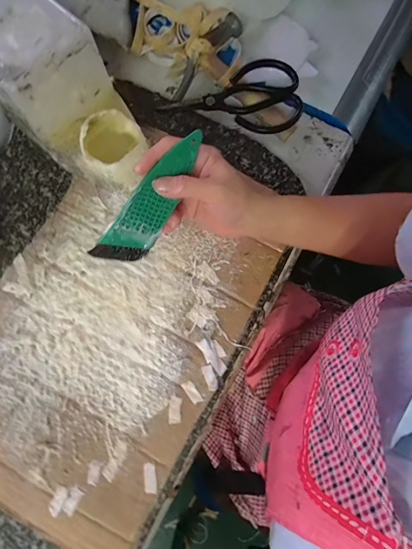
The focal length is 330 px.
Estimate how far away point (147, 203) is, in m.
0.288
